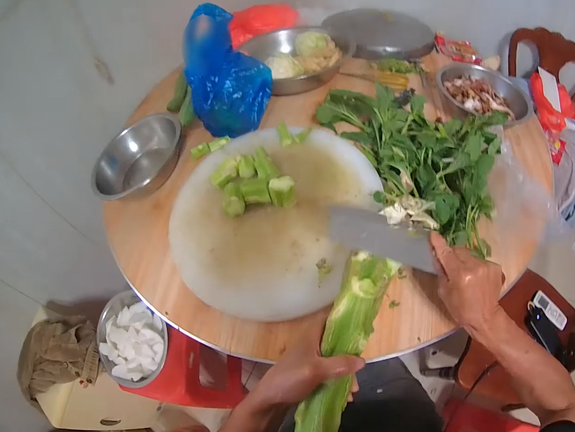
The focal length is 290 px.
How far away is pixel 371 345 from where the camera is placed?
394 mm

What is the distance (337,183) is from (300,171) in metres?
0.08

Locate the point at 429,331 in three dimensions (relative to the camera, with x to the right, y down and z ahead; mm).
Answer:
(216, 186, 384)

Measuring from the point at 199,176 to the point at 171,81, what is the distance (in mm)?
499

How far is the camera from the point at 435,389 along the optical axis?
2.775 ft

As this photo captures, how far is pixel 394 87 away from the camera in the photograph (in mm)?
688

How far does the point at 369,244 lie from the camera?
332mm

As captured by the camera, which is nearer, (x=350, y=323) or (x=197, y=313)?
(x=350, y=323)

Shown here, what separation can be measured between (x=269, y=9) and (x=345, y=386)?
1.11 m

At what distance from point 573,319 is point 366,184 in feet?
2.72

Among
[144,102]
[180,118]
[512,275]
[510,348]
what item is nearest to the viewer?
[510,348]

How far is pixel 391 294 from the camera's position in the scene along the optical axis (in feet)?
1.40

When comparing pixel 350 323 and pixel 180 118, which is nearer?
pixel 350 323

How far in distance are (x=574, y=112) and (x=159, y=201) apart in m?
1.42

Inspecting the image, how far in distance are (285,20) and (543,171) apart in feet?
3.30

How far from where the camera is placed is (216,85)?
0.56 meters

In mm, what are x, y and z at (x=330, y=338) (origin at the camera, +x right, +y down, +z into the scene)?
(45, 141, 305)

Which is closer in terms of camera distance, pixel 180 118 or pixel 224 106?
pixel 224 106

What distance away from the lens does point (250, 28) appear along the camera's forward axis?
2.896ft

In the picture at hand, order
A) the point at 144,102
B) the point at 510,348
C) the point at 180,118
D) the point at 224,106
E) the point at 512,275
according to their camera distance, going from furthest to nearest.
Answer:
the point at 144,102 > the point at 180,118 > the point at 224,106 > the point at 512,275 > the point at 510,348

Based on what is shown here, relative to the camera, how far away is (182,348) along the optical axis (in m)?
0.70

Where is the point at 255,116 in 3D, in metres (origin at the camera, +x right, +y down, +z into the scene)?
(-0.082, -0.236, 0.653)

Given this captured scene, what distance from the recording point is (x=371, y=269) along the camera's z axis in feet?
1.12
